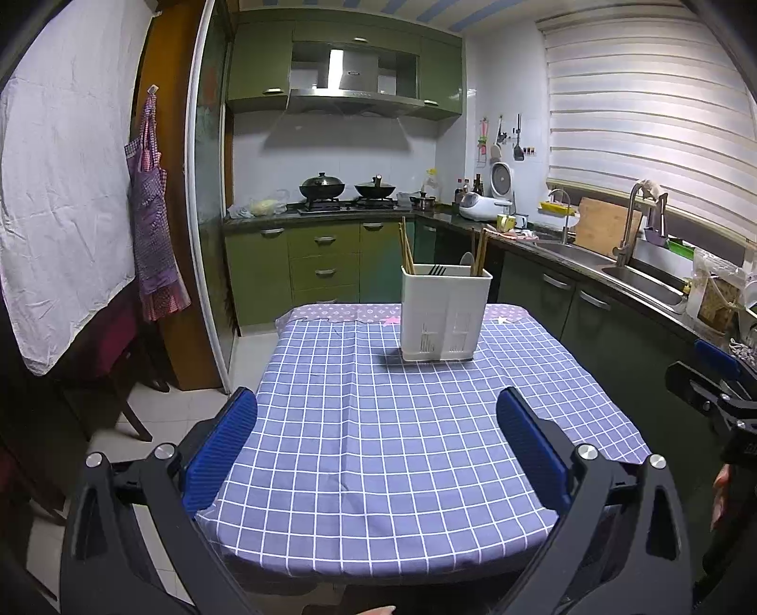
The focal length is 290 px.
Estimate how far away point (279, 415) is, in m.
0.38
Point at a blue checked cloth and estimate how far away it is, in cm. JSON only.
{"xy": [374, 466], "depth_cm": 30.8}
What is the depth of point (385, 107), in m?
1.80
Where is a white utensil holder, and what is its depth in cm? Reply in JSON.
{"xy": [443, 308], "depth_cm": 46.2}
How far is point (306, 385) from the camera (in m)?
0.44
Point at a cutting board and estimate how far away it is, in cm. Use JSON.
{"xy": [600, 227], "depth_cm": 112.7}
